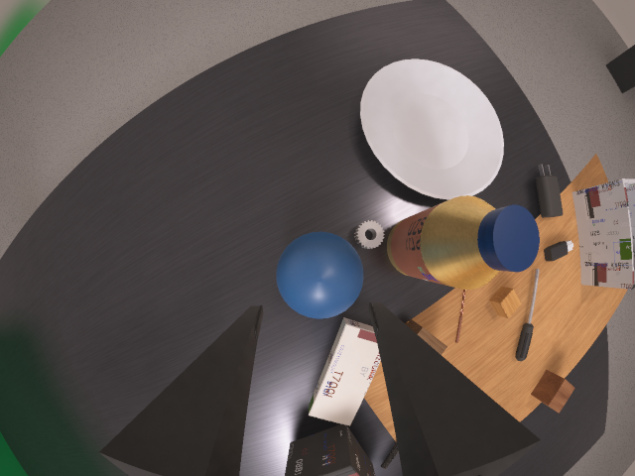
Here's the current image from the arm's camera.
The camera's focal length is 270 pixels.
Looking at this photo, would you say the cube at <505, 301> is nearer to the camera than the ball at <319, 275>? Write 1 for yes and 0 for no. 0
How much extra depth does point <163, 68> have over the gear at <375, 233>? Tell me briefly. Something like 856 millimeters.
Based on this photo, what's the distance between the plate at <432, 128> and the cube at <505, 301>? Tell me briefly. approx 187 millimeters
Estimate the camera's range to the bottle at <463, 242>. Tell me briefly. About 121 millimeters from the camera.
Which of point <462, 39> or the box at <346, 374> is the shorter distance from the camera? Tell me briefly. The box at <346, 374>, I think.
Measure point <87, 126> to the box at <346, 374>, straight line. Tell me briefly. About 1762 millimeters.
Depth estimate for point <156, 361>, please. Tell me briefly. About 237 millimeters.
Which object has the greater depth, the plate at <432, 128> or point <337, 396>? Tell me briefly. My answer is the plate at <432, 128>.
